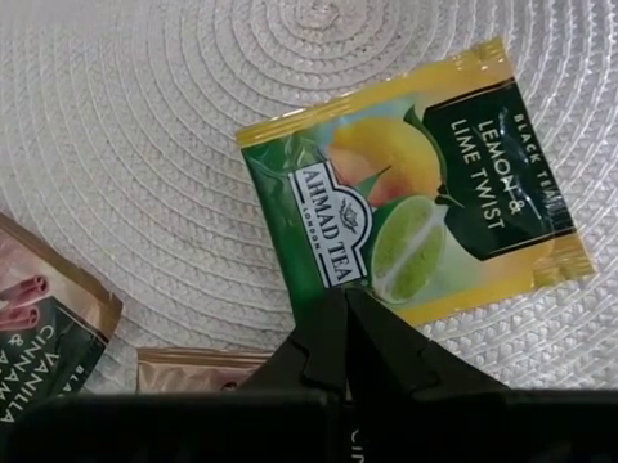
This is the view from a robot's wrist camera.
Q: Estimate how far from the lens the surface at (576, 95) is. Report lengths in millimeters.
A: 116
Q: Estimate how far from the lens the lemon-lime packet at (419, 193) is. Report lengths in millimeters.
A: 104
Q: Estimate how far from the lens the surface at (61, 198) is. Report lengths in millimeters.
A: 128
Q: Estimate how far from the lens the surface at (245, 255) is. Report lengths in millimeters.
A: 115
